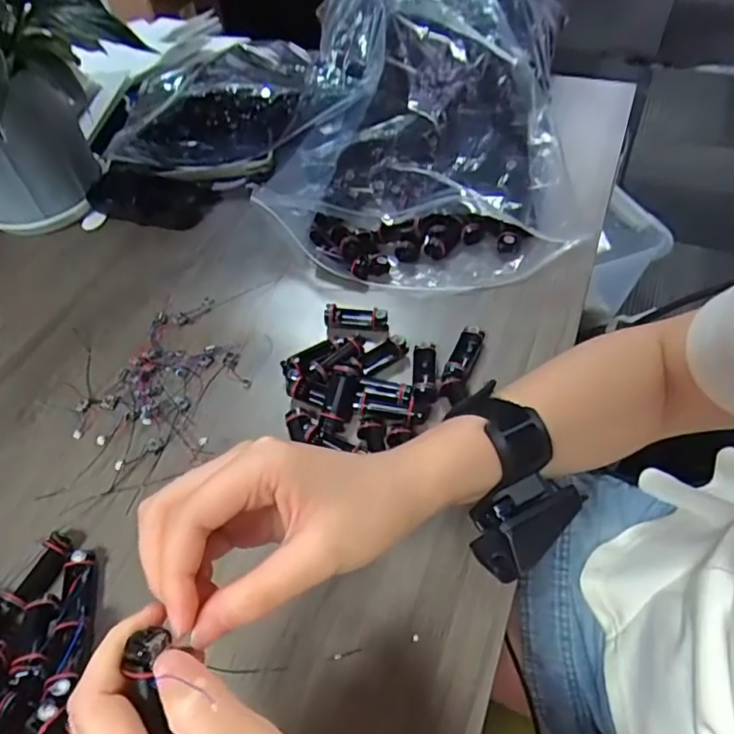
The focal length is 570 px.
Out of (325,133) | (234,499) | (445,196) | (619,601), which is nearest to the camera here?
(234,499)

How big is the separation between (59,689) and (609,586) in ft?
1.21

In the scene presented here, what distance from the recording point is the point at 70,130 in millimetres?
522

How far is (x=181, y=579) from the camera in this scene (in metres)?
0.20

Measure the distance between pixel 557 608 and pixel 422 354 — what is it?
0.769 feet

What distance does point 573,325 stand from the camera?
1.536 feet

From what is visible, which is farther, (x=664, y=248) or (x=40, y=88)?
(x=664, y=248)

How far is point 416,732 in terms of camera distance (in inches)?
11.46

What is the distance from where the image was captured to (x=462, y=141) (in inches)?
20.33

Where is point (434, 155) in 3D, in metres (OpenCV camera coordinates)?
(0.061, -0.192, 0.526)

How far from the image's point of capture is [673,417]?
1.132 feet

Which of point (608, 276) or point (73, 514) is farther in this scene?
point (608, 276)

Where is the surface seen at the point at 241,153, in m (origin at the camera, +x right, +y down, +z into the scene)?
(-0.140, -0.237, 0.636)

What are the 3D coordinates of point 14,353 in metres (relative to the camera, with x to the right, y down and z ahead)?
(-0.295, -0.012, 0.467)

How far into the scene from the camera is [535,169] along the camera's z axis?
0.49 meters

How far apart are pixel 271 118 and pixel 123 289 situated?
0.26 metres

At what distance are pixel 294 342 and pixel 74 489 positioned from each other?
0.19 meters

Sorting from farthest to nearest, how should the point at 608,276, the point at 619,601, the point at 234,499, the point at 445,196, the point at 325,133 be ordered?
the point at 608,276 → the point at 325,133 → the point at 445,196 → the point at 619,601 → the point at 234,499

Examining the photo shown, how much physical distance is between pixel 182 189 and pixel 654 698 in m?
0.56

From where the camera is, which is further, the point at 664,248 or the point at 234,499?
the point at 664,248

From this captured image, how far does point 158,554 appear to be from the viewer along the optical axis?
0.21 meters

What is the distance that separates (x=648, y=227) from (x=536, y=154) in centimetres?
87.2

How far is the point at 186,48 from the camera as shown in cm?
72.4
